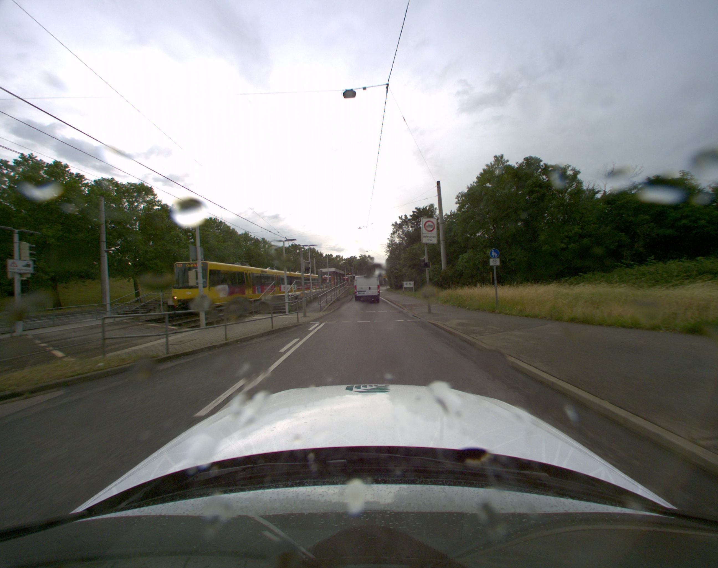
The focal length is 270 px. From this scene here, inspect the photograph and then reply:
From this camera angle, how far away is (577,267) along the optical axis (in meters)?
22.6

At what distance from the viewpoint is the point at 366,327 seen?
9.19 m

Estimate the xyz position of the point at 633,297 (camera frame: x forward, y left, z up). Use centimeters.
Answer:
(979, -982, -54)

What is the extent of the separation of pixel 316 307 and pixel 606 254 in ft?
72.7

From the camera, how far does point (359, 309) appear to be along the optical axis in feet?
52.7

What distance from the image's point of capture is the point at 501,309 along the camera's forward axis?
11.5 metres

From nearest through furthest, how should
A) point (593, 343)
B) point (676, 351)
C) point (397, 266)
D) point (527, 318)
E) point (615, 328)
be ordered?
point (676, 351) → point (593, 343) → point (615, 328) → point (527, 318) → point (397, 266)

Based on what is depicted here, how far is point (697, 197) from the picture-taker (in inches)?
756

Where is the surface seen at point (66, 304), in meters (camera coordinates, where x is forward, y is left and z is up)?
(37.17, 41.22, -3.02)

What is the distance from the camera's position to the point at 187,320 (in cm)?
1343

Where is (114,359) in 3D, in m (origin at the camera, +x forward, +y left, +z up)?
(5.30, 4.93, -1.49)

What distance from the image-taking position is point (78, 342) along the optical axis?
26.9 feet

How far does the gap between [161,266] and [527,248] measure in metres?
45.8

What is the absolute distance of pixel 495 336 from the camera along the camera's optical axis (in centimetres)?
643

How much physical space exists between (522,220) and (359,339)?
837 inches

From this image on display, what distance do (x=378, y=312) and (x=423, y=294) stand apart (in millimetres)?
10759

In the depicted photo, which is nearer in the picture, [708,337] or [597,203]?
[708,337]

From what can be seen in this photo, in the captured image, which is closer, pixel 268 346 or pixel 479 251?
pixel 268 346

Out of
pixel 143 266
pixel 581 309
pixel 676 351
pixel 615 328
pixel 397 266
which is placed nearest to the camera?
pixel 676 351

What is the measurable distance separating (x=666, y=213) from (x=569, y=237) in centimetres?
562

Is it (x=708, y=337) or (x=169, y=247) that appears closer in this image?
(x=708, y=337)

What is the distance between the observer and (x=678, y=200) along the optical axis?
1830cm

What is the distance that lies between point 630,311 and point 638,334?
2002 mm
